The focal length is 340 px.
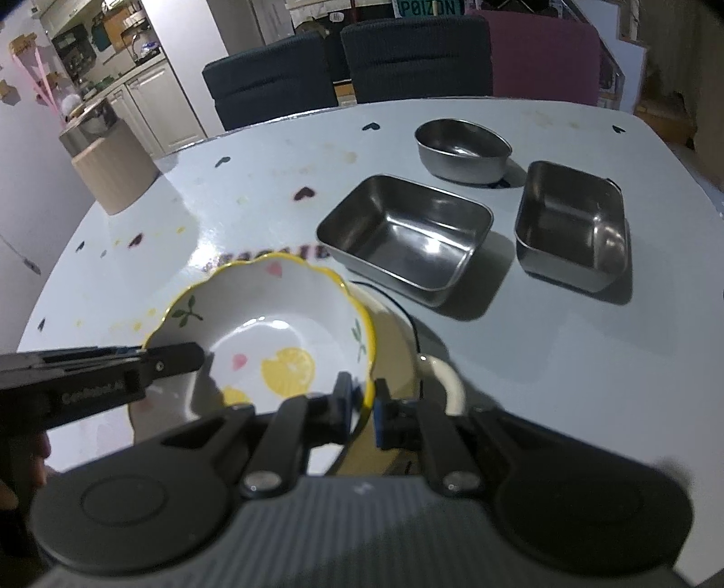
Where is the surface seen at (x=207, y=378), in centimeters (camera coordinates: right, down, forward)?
(-10.7, 4.7, 20.6)

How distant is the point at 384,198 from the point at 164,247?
1.126 feet

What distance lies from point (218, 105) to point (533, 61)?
58.30 inches

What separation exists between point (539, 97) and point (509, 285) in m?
1.712

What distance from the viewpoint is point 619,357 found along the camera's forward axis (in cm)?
24.0

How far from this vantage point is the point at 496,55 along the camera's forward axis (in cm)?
121.8

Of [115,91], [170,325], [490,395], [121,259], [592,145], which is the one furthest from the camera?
[115,91]

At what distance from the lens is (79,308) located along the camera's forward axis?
419mm

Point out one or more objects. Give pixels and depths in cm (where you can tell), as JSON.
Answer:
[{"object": "dark-rimmed plate", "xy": [407, 316]}, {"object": "white scalloped bowl", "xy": [271, 326], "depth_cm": 21.2}, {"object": "cream handled dish", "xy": [398, 357]}, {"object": "beige cylinder", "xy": [113, 167], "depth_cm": 45.2}]

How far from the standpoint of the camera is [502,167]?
349 mm

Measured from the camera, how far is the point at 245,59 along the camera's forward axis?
27.47 inches

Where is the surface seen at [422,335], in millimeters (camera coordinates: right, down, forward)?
(50, 24, 292)

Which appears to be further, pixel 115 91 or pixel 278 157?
pixel 115 91

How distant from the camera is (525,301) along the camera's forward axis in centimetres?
28.9

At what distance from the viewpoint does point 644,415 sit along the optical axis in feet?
0.680

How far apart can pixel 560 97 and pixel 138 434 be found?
205.8cm

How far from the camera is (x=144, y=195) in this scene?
1.796 ft

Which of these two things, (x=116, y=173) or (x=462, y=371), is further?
(x=116, y=173)
